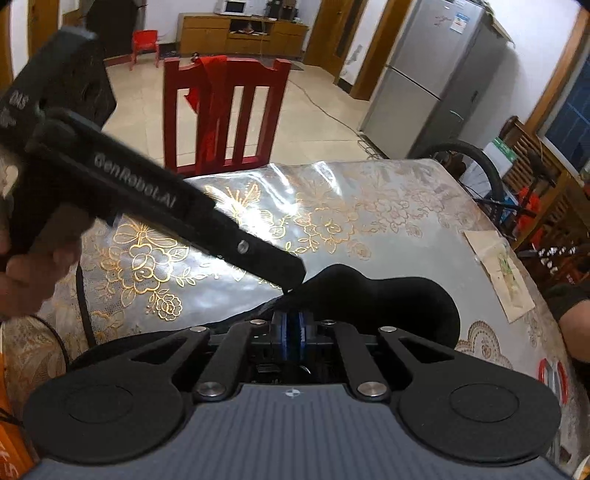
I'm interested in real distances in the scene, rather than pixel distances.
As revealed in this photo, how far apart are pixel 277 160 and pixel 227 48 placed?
7.576ft

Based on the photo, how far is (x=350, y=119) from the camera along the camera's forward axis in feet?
7.567

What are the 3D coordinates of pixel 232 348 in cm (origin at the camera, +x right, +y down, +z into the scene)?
(-1.8, 3.1, 7.5)

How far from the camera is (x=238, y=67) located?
601 millimetres

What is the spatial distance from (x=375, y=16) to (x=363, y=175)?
2.930 meters

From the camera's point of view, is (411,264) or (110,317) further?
(411,264)

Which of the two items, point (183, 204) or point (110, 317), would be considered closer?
point (183, 204)

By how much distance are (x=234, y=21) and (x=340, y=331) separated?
3.732 metres

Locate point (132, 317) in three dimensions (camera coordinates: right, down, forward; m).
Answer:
(-0.142, 0.067, 0.206)

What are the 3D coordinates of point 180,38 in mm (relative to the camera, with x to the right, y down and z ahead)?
(-1344, -2409, 2397)

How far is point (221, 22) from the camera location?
7.959ft

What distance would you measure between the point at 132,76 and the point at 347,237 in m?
2.959

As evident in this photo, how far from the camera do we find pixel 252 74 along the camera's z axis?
25.06 inches

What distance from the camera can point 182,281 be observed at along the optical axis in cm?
24.2

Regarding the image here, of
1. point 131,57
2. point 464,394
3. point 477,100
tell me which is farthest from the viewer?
point 131,57

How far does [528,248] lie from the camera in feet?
3.027

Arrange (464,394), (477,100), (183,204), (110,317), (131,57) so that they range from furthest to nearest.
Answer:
1. (131,57)
2. (477,100)
3. (110,317)
4. (183,204)
5. (464,394)

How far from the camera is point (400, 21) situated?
201.2cm

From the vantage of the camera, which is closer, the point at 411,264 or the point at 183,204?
the point at 183,204

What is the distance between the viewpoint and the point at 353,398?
52 mm

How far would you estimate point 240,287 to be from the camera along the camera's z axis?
25.5cm

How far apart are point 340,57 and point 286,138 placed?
6.903ft

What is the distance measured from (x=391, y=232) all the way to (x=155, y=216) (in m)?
0.329
